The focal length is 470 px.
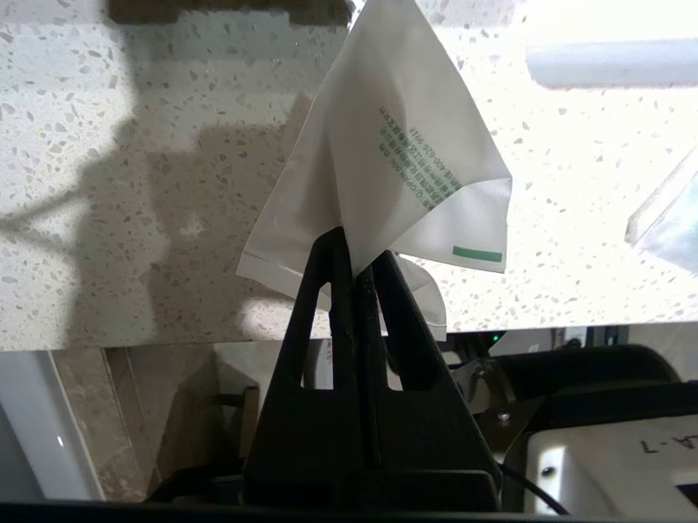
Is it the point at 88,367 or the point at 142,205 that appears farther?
the point at 88,367

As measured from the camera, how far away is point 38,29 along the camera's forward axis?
0.176 meters

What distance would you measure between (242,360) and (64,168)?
3.839 ft

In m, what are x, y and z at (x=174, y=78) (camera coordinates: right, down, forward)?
(-0.073, -0.076, 0.192)

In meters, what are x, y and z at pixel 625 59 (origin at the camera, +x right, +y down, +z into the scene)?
(0.117, -0.086, 0.213)

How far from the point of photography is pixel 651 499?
12.71 inches

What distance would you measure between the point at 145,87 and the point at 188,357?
0.921 meters

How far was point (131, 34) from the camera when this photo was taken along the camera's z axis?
0.598 ft

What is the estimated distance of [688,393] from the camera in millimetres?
423

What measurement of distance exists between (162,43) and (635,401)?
0.440 m

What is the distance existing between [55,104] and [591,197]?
24.8 cm

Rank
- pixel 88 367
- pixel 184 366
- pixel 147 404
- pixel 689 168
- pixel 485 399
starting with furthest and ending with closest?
1. pixel 184 366
2. pixel 147 404
3. pixel 88 367
4. pixel 485 399
5. pixel 689 168

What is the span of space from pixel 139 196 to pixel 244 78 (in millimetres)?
72

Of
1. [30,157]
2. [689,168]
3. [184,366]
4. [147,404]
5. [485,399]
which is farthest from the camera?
[184,366]

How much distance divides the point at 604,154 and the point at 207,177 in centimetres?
18.4

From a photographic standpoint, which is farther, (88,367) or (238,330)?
(88,367)

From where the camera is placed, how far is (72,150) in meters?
0.199

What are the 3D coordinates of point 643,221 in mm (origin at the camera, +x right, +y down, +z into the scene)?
(146, -20, 249)

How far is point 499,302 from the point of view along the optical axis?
26.4 cm

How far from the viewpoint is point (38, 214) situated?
0.210m

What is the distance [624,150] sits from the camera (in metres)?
0.231

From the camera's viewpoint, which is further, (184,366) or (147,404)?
(184,366)

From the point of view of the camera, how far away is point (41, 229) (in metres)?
0.213
